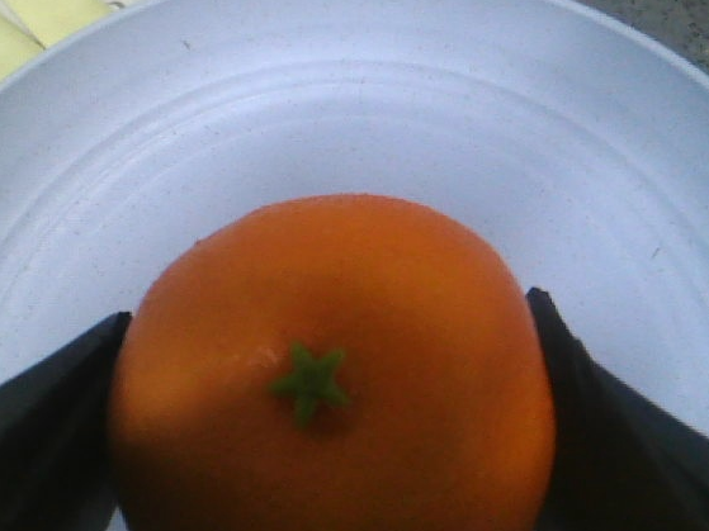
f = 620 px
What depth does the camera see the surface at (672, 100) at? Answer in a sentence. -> The estimated depth of the surface at (672, 100) from the camera is 0.146 meters.
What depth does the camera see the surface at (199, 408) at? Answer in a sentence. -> The estimated depth of the surface at (199, 408) from the camera is 0.082 meters.
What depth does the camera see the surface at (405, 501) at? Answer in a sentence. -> The estimated depth of the surface at (405, 501) from the camera is 0.079 meters.
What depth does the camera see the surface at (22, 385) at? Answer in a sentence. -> The estimated depth of the surface at (22, 385) from the camera is 0.081 meters.
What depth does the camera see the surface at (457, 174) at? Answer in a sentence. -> The estimated depth of the surface at (457, 174) from the camera is 0.166 meters.
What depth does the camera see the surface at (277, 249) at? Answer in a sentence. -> The estimated depth of the surface at (277, 249) from the camera is 0.090 meters.
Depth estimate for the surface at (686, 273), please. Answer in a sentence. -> Along the camera's viewing axis, the surface at (686, 273) is 0.151 meters out.
